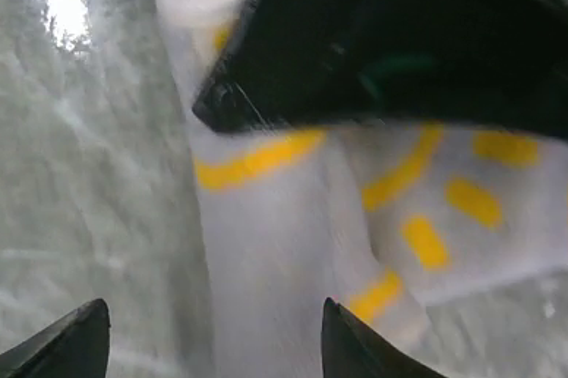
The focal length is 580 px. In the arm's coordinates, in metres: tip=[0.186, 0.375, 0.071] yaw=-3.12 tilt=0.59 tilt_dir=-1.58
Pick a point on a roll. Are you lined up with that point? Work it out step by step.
Roll: pixel (265, 262)
Spot straight below the gripper: (215, 272)
Gap right in the picture ≈ 0.016 m
Gap up in the picture ≈ 0.005 m
Picture right, in the arm's axes = (cos(yaw), sin(yaw)) = (cos(-3.12), sin(-3.12)) = (-1.000, -0.022)
Picture up, in the arm's axes = (-sin(yaw), cos(yaw)) = (0.022, -1.000)
Move = gap right · picture right + gap up · picture up = 0.016 · (-1.000, -0.022) + 0.005 · (0.022, -1.000) = (-0.016, -0.005) m
Target = tip + move = (0.186, 0.375) + (-0.016, -0.005) = (0.170, 0.370) m
Distance to move = √((-0.016)² + (-0.005)²) = 0.017 m
Lined up (within 0.02 m)? 0.017 < 0.02, so yes
